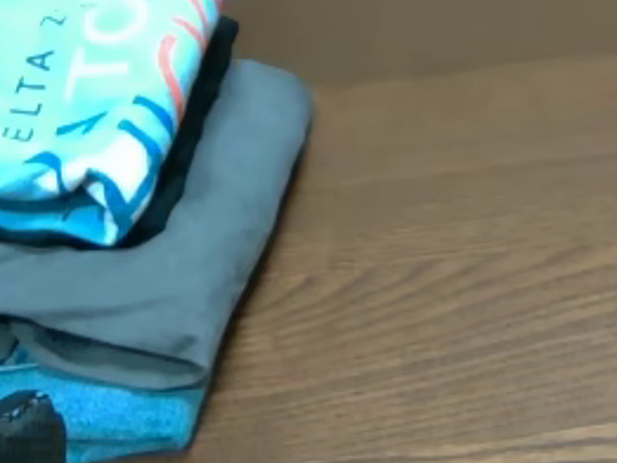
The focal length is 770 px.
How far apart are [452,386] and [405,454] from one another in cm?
4.0

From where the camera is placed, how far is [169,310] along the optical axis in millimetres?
331

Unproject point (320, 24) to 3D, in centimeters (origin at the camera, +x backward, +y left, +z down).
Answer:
(-58.9, -1.0, -16.0)

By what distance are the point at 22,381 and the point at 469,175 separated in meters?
0.264

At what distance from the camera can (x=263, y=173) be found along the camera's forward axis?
0.422 m

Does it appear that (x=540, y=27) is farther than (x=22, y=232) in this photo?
Yes

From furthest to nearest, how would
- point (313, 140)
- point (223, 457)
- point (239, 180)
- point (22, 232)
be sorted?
point (313, 140) → point (239, 180) → point (22, 232) → point (223, 457)

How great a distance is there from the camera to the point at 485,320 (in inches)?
14.14

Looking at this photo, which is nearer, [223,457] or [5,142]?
[223,457]

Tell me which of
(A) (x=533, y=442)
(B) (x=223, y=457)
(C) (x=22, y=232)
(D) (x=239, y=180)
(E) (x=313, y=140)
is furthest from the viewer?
(E) (x=313, y=140)

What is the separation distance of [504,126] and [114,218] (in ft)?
0.912

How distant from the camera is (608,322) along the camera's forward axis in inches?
13.42

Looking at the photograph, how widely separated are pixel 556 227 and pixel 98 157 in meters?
0.234

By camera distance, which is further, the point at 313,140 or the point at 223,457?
the point at 313,140

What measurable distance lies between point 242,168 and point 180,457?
151mm

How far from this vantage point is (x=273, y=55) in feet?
1.992

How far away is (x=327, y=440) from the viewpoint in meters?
0.321

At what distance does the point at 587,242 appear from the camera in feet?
1.282

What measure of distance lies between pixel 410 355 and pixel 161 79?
0.588ft

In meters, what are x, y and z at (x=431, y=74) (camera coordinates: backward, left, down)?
(-0.601, -0.099, -0.126)

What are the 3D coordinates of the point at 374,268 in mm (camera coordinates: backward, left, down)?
(-409, -36, 19)

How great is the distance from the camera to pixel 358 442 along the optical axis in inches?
12.47

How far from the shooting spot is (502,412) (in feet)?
1.026
